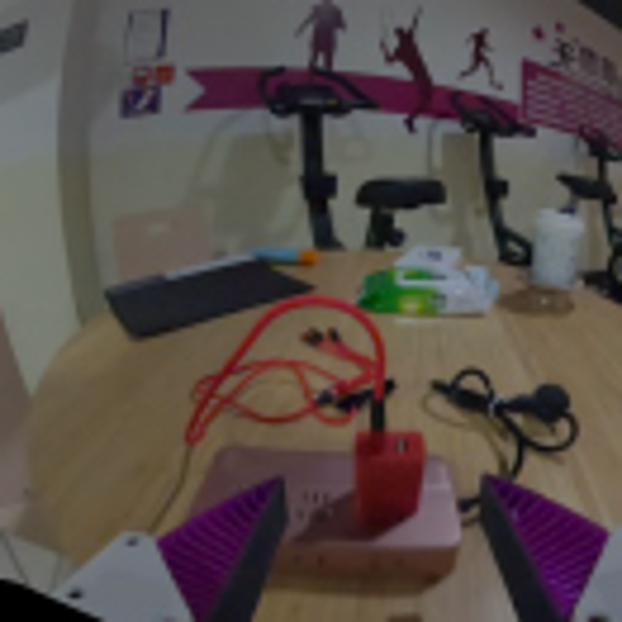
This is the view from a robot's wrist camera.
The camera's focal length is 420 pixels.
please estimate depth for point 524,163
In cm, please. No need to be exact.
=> 256 cm or so.
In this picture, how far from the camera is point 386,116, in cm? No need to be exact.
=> Looks like 215 cm.
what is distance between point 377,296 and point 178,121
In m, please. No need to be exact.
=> Just about 1.72 m.
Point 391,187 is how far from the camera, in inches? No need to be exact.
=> Approximately 47 in.
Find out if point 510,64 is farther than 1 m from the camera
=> Yep
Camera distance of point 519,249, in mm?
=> It's 2086 mm away.
